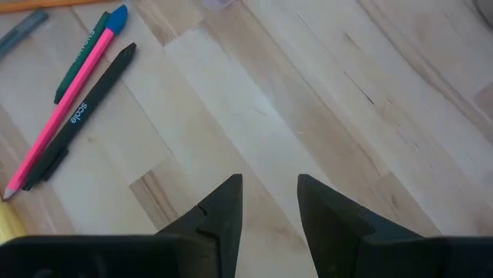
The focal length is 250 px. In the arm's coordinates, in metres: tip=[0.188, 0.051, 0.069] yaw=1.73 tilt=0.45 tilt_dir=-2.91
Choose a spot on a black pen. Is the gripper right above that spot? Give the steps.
Black pen: at (55, 153)
Where the gripper would land: (264, 175)
Error right in the picture ≈ -0.168 m
Error up in the picture ≈ 0.017 m
Picture right, in the arm's axes = (cos(yaw), sin(yaw)) = (cos(1.73), sin(1.73)) = (-0.159, 0.987)
Picture up, in the arm's axes = (-sin(yaw), cos(yaw)) = (-0.987, -0.159)
Move = error right * picture right + error up * picture up = -0.168 * (-0.159, 0.987) + 0.017 * (-0.987, -0.159) = (0.010, -0.169) m
New position = tip + move = (0.188, 0.051) + (0.010, -0.169) = (0.198, -0.118) m
Length of the move = sqrt(0.010^2 + (-0.169)^2) = 0.169 m
Lined up (within 0.02 m)? 0.169 >= 0.02, so no
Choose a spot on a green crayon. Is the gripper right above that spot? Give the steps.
Green crayon: at (95, 35)
Where the gripper would land: (264, 175)
Error right in the picture ≈ -0.143 m
Error up in the picture ≈ 0.117 m
Picture right, in the arm's axes = (cos(yaw), sin(yaw)) = (cos(1.73), sin(1.73)) = (-0.159, 0.987)
Picture up, in the arm's axes = (-sin(yaw), cos(yaw)) = (-0.987, -0.159)
Move = error right * picture right + error up * picture up = -0.143 * (-0.159, 0.987) + 0.117 * (-0.987, -0.159) = (-0.093, -0.160) m
New position = tip + move = (0.188, 0.051) + (-0.093, -0.160) = (0.095, -0.109) m
Length of the move = sqrt((-0.093)^2 + (-0.160)^2) = 0.185 m
Lined up (within 0.02 m)? 0.185 >= 0.02, so no
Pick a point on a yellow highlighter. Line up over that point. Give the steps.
Yellow highlighter: at (12, 231)
Where the gripper would land: (264, 175)
Error right in the picture ≈ -0.195 m
Error up in the picture ≈ -0.044 m
Picture right, in the arm's axes = (cos(yaw), sin(yaw)) = (cos(1.73), sin(1.73)) = (-0.159, 0.987)
Picture up, in the arm's axes = (-sin(yaw), cos(yaw)) = (-0.987, -0.159)
Move = error right * picture right + error up * picture up = -0.195 * (-0.159, 0.987) + (-0.044) * (-0.987, -0.159) = (0.074, -0.185) m
New position = tip + move = (0.188, 0.051) + (0.074, -0.185) = (0.262, -0.134) m
Length of the move = sqrt(0.074^2 + (-0.185)^2) = 0.199 m
Lined up before moving (within 0.02 m)? 0.199 >= 0.02, so no
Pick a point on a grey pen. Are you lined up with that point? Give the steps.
Grey pen: at (25, 31)
Where the gripper would land: (264, 175)
Error right in the picture ≈ -0.209 m
Error up in the picture ≈ 0.124 m
Picture right, in the arm's axes = (cos(yaw), sin(yaw)) = (cos(1.73), sin(1.73)) = (-0.159, 0.987)
Picture up, in the arm's axes = (-sin(yaw), cos(yaw)) = (-0.987, -0.159)
Move = error right * picture right + error up * picture up = -0.209 * (-0.159, 0.987) + 0.124 * (-0.987, -0.159) = (-0.089, -0.226) m
New position = tip + move = (0.188, 0.051) + (-0.089, -0.226) = (0.099, -0.175) m
Length of the move = sqrt((-0.089)^2 + (-0.226)^2) = 0.243 m
Lined up (within 0.02 m)? 0.243 >= 0.02, so no
